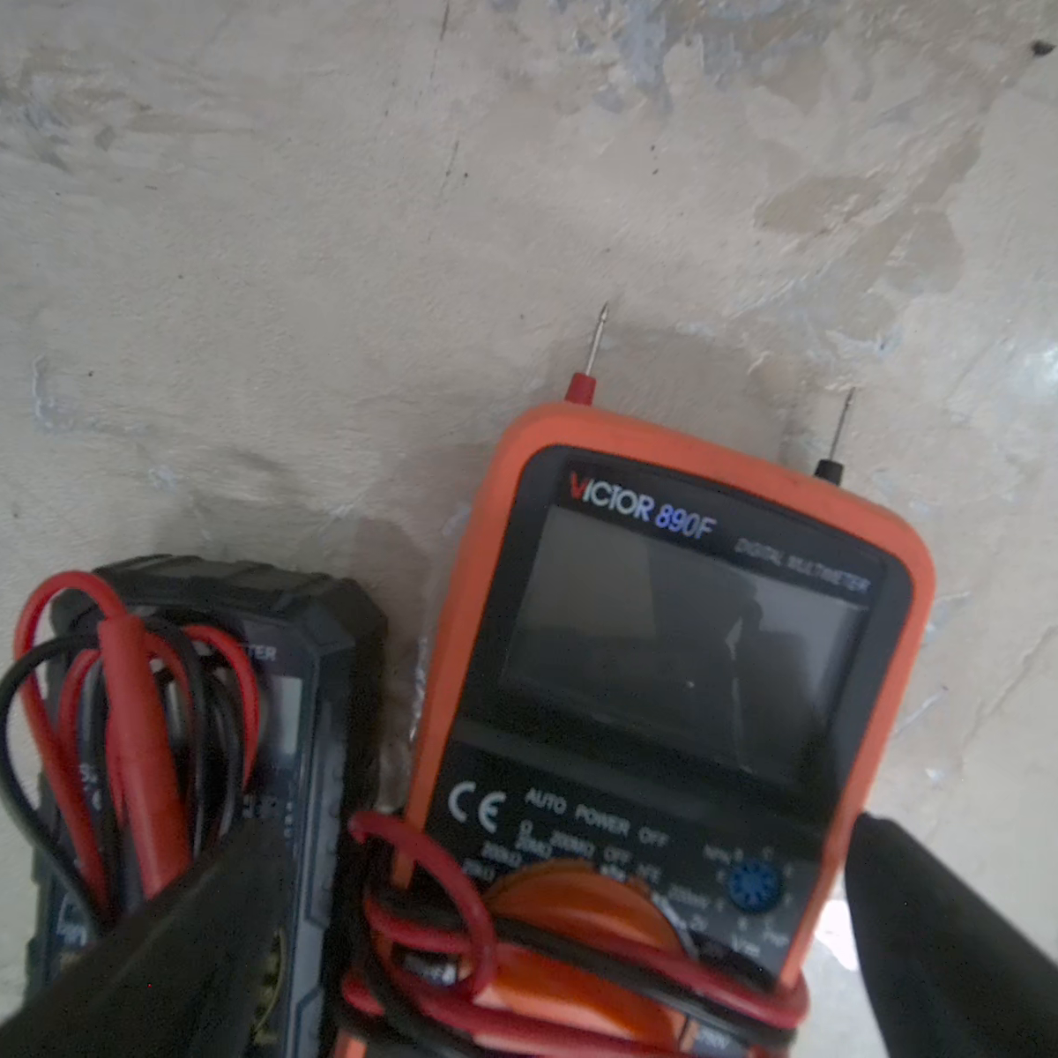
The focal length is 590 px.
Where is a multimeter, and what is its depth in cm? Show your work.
Position in the image: (681, 629)
Endpoints: (442, 611), (878, 763)
Size in pixels = sqrt((878 - 442)^2 + (763 - 611)^2) = 462 px
True size: about 7.9 cm
Distance from the camera = focal length * true size / size in pixels = 590 * 7.9 / 462 = 10.1 cm
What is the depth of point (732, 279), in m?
0.137
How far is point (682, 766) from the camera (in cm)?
10.1
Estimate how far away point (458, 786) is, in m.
0.101
